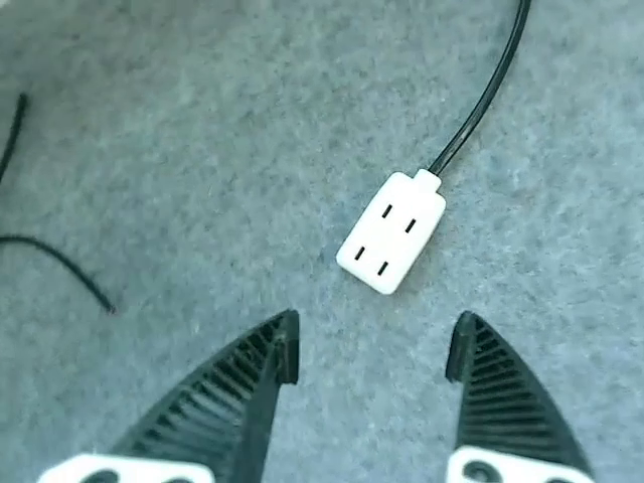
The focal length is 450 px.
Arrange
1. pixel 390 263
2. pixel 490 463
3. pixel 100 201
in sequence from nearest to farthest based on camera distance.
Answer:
pixel 490 463 < pixel 390 263 < pixel 100 201

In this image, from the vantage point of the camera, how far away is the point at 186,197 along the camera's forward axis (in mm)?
247

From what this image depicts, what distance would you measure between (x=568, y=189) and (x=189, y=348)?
20.0 cm

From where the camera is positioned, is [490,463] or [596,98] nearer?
[490,463]

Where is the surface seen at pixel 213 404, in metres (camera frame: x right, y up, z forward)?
(-0.024, -0.032, 0.090)

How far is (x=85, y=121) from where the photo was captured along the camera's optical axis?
268 millimetres

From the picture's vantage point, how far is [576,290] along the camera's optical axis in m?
0.200

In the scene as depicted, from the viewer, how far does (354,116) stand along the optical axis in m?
0.231

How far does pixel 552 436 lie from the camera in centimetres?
8.4

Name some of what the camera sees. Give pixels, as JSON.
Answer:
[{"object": "black cord", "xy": [486, 96]}]

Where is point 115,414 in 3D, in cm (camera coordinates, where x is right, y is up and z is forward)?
(-11.7, -9.2, 24.3)

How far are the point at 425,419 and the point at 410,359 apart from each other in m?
0.027

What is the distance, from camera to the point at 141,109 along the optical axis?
260mm

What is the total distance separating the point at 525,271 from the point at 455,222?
3.8cm

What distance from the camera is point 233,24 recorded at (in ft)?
0.827

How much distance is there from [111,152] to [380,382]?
19.6cm

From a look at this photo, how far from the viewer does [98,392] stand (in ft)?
0.810
